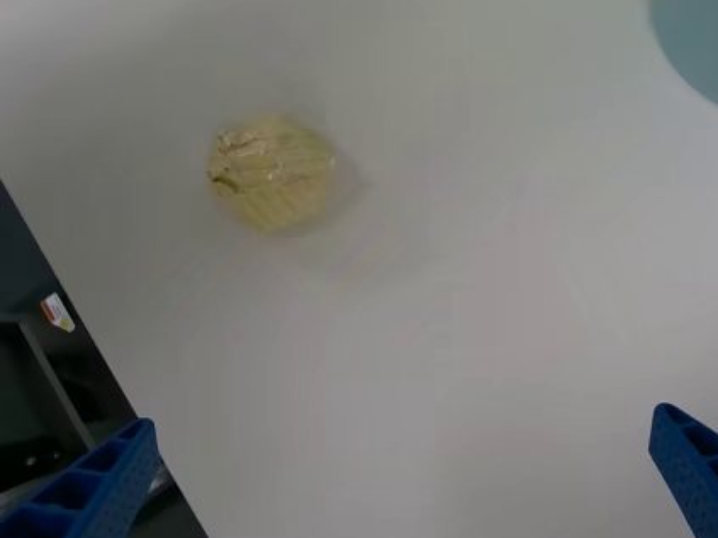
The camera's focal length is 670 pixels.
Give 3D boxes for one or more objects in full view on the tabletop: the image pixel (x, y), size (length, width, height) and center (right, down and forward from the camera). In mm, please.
- gold foil ball: [274, 172]; [64, 50, 61]; [-44, -48, 371] mm

